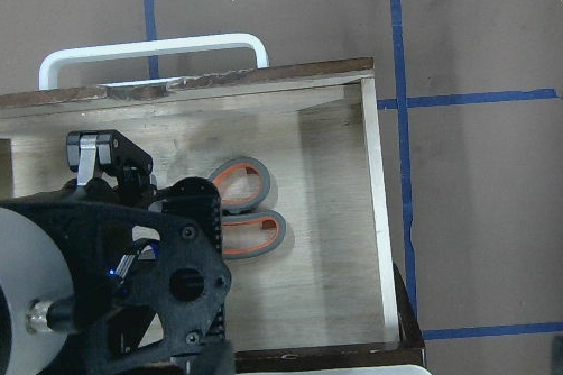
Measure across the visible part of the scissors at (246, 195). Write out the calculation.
Real size: about 7.9 cm
Edge pixels: (239, 157), (257, 255)
Size in the image = sqrt((257 - 239)^2 + (255 - 157)^2) = 100 px
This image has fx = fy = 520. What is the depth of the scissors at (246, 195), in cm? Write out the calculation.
Depth = focal length * real size / size in the image = 520 * 7.9 / 100 = 41.1 cm
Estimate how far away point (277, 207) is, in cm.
41.4
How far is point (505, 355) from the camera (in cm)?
54.2
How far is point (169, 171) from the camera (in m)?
0.416
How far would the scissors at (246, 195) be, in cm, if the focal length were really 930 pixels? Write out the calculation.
Depth = focal length * real size / size in the image = 930 * 7.9 / 100 = 73.5 cm
